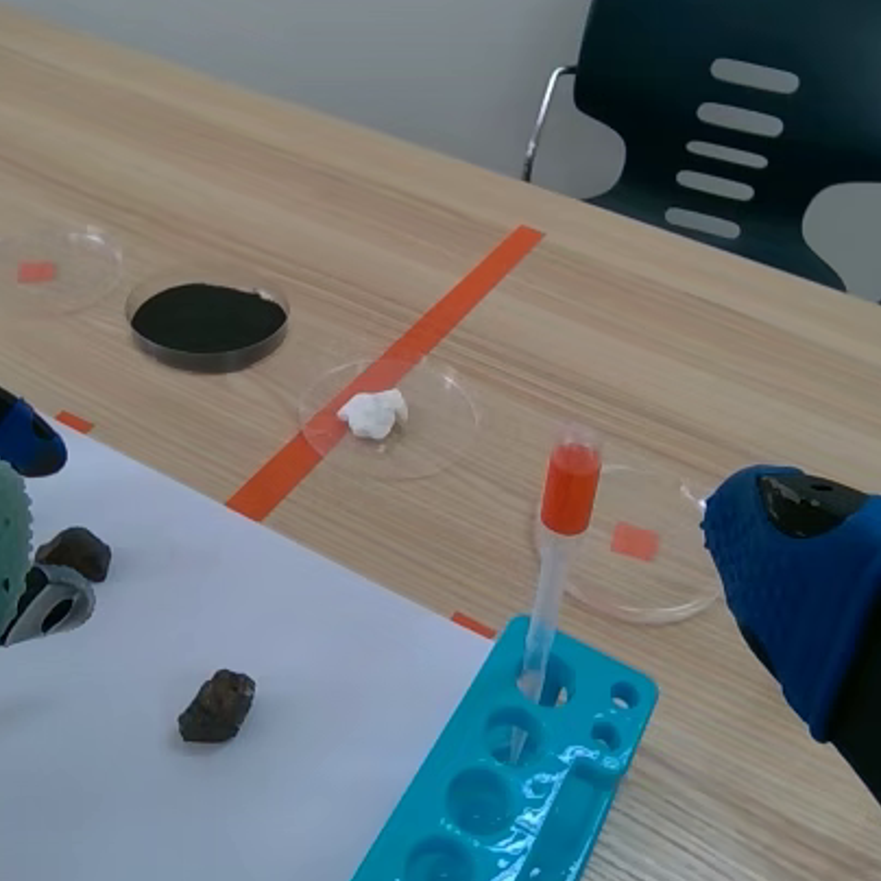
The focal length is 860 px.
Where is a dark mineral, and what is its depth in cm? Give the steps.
Position in the image: (214, 716)
Endpoints: (193, 743), (246, 676)
Apparent size = sqrt((246 - 193)^2 + (743 - 676)^2) = 85 px
Physical size ≈ 3.0 cm
Distance from the camera = focal length * physical size / apparent size = 860 * 3.0 / 85 = 30.4 cm
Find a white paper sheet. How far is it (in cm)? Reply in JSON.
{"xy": [35, 847], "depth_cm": 27.8}
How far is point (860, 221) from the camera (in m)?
1.300
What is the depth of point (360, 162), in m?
0.637
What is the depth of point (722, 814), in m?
0.314
